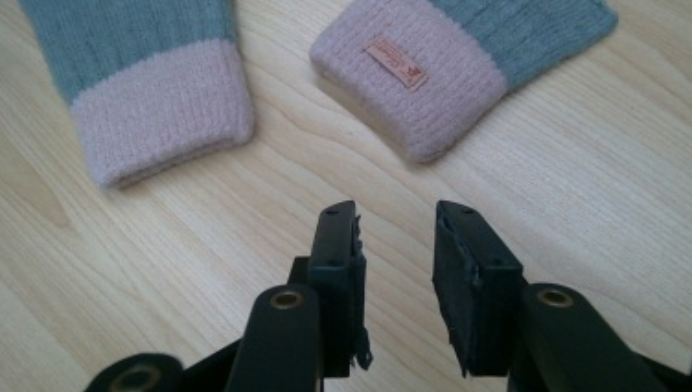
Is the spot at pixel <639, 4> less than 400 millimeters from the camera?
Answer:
yes
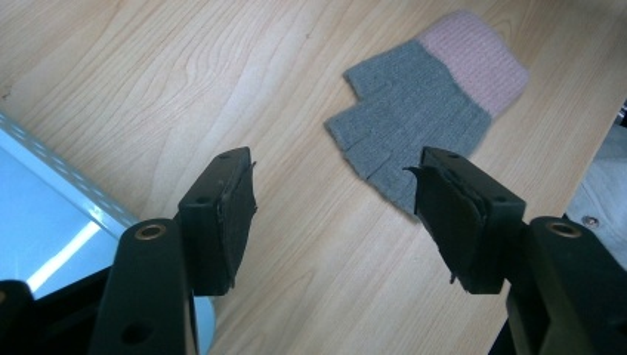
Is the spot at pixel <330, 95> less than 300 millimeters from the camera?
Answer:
yes
